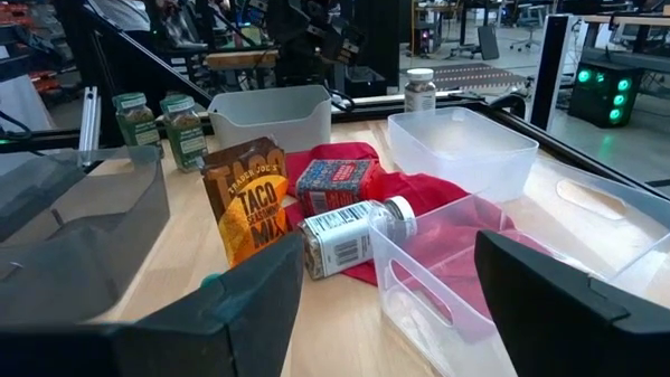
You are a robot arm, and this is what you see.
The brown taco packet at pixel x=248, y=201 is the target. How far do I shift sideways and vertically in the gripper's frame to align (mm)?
Shift 99 millimetres left and 60 millimetres down.
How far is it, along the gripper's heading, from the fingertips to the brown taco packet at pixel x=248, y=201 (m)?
Close to 0.174 metres.
